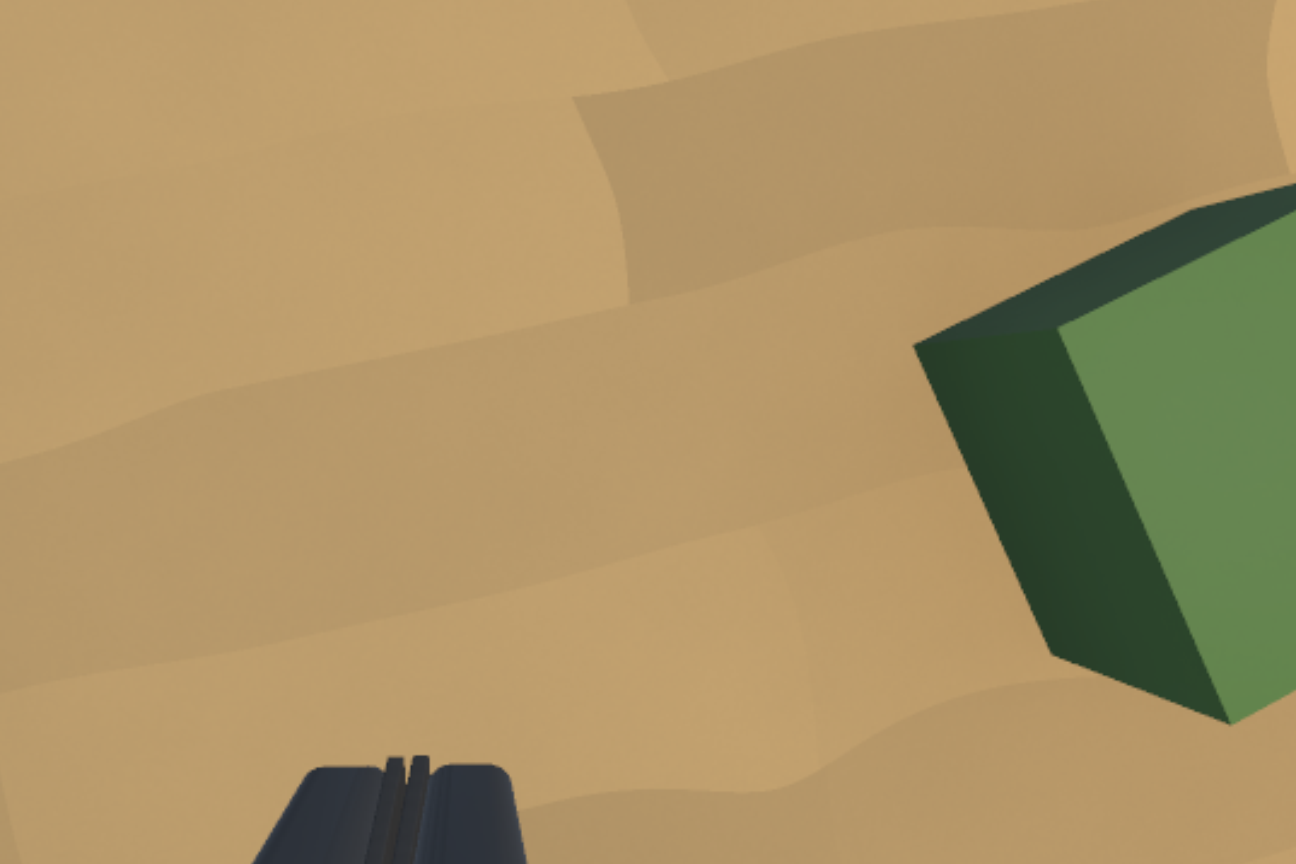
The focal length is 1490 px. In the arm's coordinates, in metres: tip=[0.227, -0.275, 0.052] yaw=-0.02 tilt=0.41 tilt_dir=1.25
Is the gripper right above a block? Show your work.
Block: at (1246, 442)
Spot straight below the gripper: (412, 668)
Error right in the picture ~ 0.086 m
Error up in the picture ~ 0.028 m
Picture right, in the arm's axes = (cos(yaw), sin(yaw)) = (cos(-0.02), sin(-0.02)) = (1.000, -0.020)
Picture up, in the arm's axes = (-sin(yaw), cos(yaw)) = (0.020, 1.000)
Move = error right * picture right + error up * picture up = 0.086 * (1.000, -0.020) + 0.028 * (0.020, 1.000) = (0.087, 0.026) m
Target = tip + move = (0.227, -0.275) + (0.087, 0.026) = (0.314, -0.249) m
Distance to move = sqrt(0.087**2 + 0.026**2) = 0.091 m
Lined up (within 0.02 m)? 0.091 >= 0.02, so no
